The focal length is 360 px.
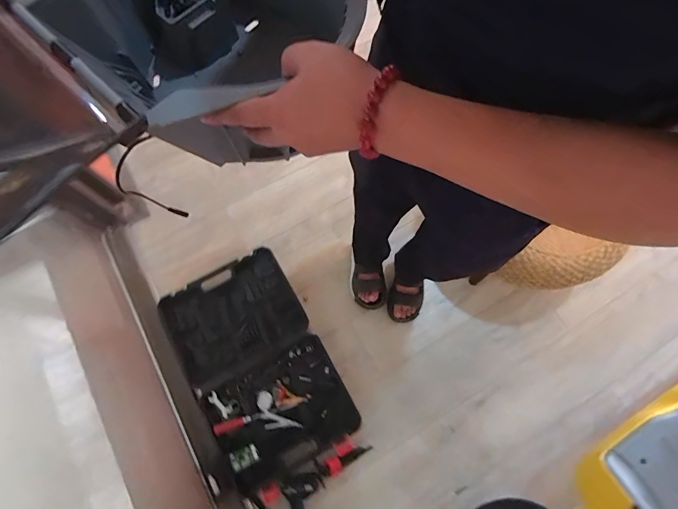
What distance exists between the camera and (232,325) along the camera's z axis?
1166 mm

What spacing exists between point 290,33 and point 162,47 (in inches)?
8.60

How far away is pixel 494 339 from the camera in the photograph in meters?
1.206

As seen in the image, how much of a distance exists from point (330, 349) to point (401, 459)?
1.252 ft

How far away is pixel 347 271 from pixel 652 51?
1.008 m

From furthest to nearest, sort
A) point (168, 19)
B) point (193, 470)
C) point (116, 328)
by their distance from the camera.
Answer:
point (116, 328), point (193, 470), point (168, 19)

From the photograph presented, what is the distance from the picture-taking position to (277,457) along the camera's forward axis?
1034 mm

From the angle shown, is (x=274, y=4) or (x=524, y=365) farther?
(x=524, y=365)

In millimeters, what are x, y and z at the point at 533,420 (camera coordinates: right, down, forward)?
(594, 508, 1098)

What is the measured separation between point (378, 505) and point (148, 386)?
0.771m

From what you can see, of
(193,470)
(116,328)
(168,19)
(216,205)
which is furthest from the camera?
(216,205)

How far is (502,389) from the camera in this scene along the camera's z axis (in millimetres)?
1146

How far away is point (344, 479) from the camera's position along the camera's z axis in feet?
3.365

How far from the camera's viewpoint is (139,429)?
104.9 cm

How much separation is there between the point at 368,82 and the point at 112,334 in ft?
3.916

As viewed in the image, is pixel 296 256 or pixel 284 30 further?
pixel 296 256

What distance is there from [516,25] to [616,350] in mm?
1210

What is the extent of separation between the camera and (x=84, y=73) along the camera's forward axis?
0.301 metres

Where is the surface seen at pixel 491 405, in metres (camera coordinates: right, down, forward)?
(0.480, 0.474, 1.130)

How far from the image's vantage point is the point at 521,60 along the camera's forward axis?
0.374 metres

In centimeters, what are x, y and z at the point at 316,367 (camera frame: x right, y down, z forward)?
(-7.3, 35.9, 114.6)

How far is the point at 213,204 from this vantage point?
1.349 m

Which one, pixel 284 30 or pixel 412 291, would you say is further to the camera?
pixel 412 291
